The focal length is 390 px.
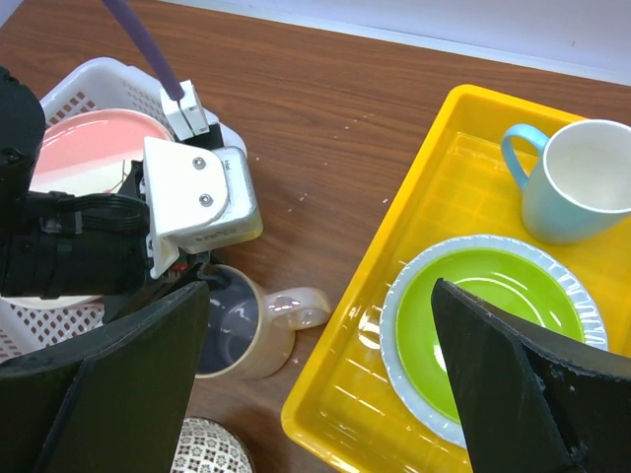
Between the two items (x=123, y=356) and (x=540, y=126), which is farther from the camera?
(x=540, y=126)

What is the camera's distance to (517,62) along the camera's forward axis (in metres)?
0.469

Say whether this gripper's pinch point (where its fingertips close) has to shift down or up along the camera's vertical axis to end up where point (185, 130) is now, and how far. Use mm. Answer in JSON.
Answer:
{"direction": "up", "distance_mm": 71}

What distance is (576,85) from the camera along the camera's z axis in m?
0.439

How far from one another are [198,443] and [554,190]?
13.34 inches

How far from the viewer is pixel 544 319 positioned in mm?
329

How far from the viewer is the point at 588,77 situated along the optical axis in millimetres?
447

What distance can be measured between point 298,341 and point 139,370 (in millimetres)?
305

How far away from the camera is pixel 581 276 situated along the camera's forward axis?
1.183ft

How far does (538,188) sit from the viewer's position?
1.054ft

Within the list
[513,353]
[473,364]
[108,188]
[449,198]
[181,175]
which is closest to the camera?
[513,353]

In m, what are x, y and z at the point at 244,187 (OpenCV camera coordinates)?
(-0.037, -0.025, 0.180)

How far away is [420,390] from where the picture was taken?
1.036 feet

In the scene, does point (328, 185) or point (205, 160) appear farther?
point (328, 185)

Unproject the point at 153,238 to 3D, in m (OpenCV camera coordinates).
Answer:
(-0.083, -0.002, 0.189)

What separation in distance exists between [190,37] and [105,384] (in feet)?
2.033

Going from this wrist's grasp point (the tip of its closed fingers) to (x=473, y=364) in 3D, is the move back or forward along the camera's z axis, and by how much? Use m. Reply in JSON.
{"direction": "back", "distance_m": 0.041}

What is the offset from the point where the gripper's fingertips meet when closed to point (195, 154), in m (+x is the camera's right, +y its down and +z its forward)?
(-0.057, -0.059, 0.029)

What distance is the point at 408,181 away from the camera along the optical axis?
14.29 inches

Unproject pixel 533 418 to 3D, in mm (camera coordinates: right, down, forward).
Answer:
(43, 36, 78)

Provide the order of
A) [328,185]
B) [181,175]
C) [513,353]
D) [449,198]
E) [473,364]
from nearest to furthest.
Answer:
1. [513,353]
2. [473,364]
3. [181,175]
4. [449,198]
5. [328,185]

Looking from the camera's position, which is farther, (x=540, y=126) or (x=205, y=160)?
(x=540, y=126)

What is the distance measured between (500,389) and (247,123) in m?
0.469

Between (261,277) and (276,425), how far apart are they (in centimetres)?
14.8

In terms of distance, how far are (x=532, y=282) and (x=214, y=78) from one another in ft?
1.549

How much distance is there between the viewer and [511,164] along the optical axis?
1.194 ft

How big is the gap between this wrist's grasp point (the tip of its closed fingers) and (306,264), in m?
0.269
